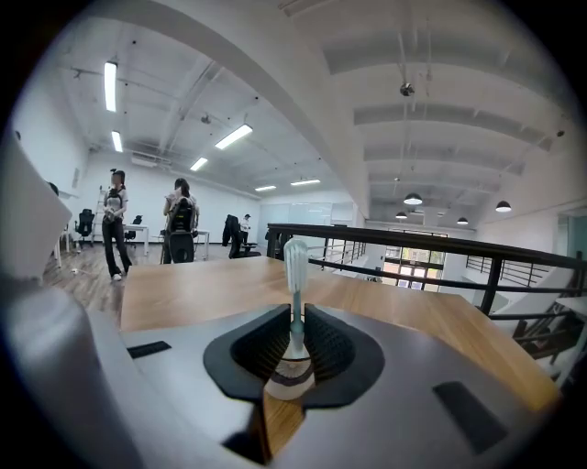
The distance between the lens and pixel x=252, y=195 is 7.08 meters.
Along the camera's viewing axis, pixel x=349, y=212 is 6.06 meters out.
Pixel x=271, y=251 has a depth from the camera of 1.15 meters.
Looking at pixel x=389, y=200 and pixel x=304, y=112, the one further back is pixel x=389, y=200.
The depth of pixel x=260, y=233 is 7.46 meters.
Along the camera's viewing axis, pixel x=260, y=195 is 7.14 meters out.
